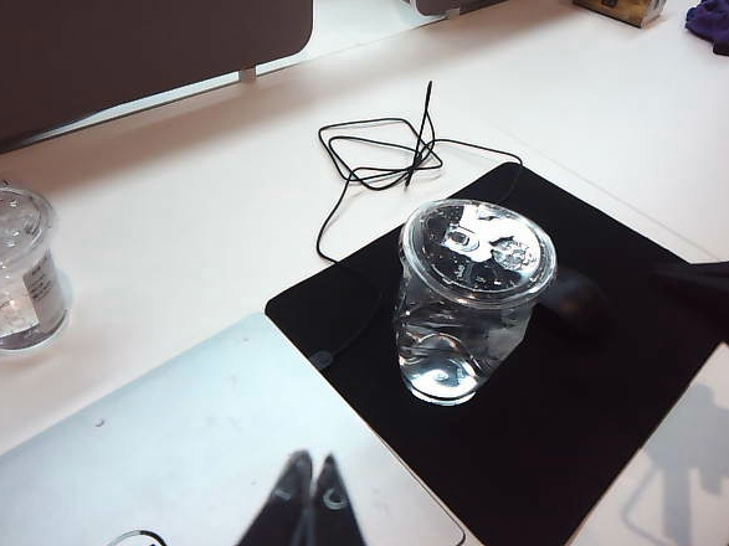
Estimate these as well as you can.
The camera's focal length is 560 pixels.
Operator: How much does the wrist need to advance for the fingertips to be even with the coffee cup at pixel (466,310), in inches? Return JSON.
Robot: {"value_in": 8.6}
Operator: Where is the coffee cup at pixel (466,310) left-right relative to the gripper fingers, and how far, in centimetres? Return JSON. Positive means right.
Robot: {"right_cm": 6.5}
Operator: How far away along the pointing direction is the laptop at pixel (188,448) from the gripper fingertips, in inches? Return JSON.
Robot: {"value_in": 7.8}
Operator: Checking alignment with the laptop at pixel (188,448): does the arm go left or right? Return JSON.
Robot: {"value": "left"}
